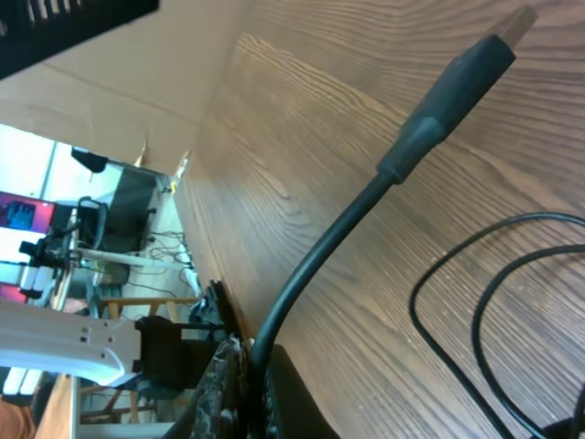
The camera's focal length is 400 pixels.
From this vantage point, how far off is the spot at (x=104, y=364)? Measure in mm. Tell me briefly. Maybe 393 mm.
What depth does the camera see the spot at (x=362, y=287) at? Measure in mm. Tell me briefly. Around 406 mm.
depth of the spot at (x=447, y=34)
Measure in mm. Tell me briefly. Estimated at 390 mm.
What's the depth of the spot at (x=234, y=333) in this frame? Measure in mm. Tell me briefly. I'd estimate 565 mm.
